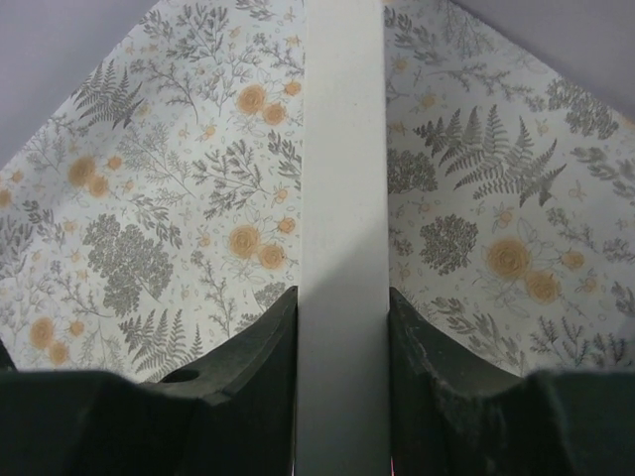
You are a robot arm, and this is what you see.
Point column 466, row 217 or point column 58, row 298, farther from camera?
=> Point column 58, row 298
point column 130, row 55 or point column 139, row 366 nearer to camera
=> Point column 139, row 366
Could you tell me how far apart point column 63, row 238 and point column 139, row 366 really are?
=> 8.6 inches
